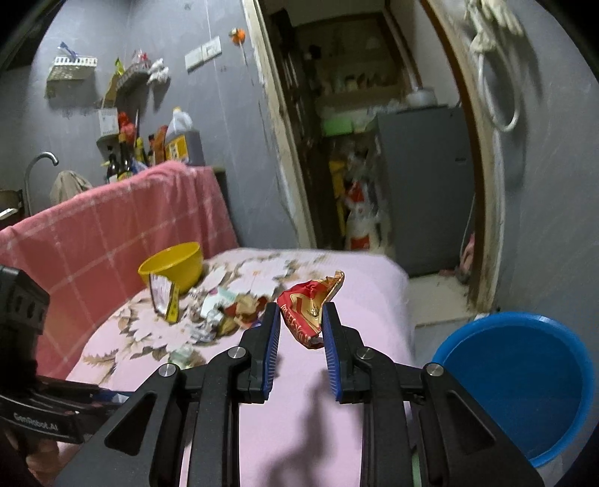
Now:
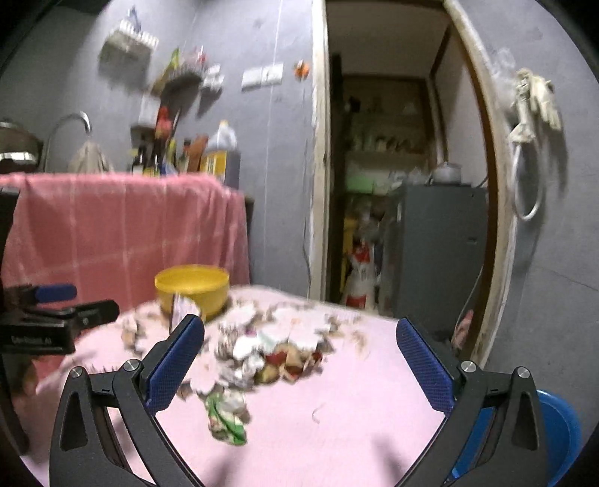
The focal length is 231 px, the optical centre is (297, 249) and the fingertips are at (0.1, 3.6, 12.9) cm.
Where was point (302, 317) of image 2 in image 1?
[263, 268]
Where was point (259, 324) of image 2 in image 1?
[228, 283]
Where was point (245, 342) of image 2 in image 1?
[208, 302]
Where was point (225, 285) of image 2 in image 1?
[195, 255]
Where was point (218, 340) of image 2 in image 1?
[190, 306]
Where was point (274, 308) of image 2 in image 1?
[240, 265]
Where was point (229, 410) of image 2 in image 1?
[181, 359]
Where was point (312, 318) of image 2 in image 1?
[273, 267]
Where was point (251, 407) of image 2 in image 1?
[208, 356]
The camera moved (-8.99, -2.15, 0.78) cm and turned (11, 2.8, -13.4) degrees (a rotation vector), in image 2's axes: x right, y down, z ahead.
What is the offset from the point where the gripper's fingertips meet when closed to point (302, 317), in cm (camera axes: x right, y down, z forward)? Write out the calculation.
In image 1: (263, 268)
Lens distortion: small
Corrected for the turn = (263, 268) rotated by (-11, -2.8, 13.4) degrees = (241, 304)
Disparity in x = 241 - 302 = -61 px
Pixels from centre = 241 - 297 = -56 px
Depth = (focal length · move right - pixels from centre · move ahead) / disparity = (231 · (-8.99) - (-56) · 0.78) / (-61) = (-2076.69 - (-43.68)) / (-61) = -2033.01 / (-61) = 33.3 cm
Right of the camera ≈ 0.8 cm
Down from the camera ≈ 10.1 cm
Offset = (right, down, depth) - fingertips = (0.8, 10.1, 33.3) - (0.1, 3.6, 12.9) = (0.7, 6.5, 20.4) cm
Between the fingers? no
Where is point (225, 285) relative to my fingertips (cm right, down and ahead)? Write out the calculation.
In image 1: (195, 255)
Lens distortion: too large to triangulate
Depth by eye ≈ 36.7 cm
Right of the camera ≈ -11.9 cm
Down from the camera ≈ 5.9 cm
Offset = (right, down, depth) - fingertips = (-11.9, 5.9, 36.7) - (0.1, 3.6, 12.9) = (-12.0, 2.3, 23.8) cm
Between the fingers? no
